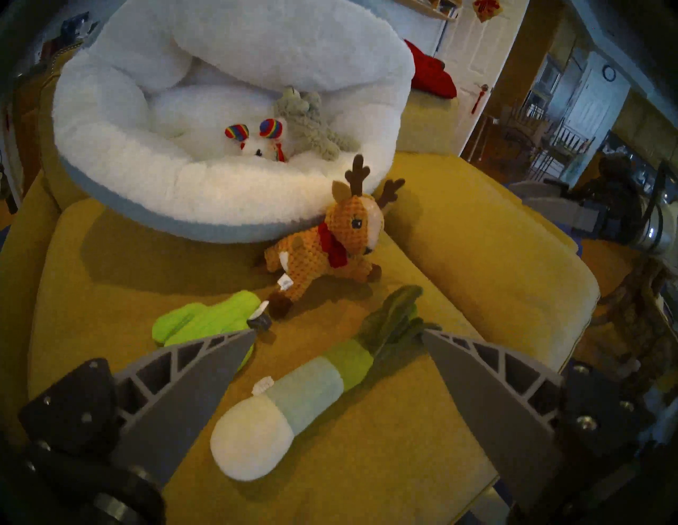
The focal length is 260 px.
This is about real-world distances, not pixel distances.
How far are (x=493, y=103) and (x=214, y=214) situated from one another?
3.53 meters

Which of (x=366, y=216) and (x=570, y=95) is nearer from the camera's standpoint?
(x=366, y=216)

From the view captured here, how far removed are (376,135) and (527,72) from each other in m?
3.51

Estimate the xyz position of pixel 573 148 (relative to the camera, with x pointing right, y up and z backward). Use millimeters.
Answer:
(2530, 1248, -2272)

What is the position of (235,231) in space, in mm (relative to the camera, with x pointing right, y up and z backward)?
(-114, 36, -281)

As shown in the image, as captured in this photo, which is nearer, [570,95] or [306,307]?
[306,307]

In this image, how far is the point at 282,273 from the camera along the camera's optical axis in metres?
0.34

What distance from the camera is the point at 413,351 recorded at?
0.29 metres

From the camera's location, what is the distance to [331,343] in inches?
11.02

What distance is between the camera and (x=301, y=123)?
1.142ft

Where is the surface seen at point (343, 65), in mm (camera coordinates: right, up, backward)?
(8, 285, -338)

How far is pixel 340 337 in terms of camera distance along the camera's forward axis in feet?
0.95

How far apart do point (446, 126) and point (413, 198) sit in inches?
19.67

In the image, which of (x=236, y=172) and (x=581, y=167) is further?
(x=581, y=167)

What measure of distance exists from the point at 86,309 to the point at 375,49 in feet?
1.65

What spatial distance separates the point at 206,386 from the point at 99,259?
1.154ft

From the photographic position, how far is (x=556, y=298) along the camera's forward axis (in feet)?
1.51

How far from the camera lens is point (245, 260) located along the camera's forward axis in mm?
341

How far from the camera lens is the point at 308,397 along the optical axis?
0.652 ft

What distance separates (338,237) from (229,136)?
9.26 inches

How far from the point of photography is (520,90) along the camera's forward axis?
100.47 inches

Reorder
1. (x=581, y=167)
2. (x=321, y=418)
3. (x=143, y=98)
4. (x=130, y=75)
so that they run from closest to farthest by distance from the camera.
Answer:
(x=321, y=418) → (x=130, y=75) → (x=143, y=98) → (x=581, y=167)

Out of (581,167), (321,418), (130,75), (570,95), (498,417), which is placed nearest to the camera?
(498,417)
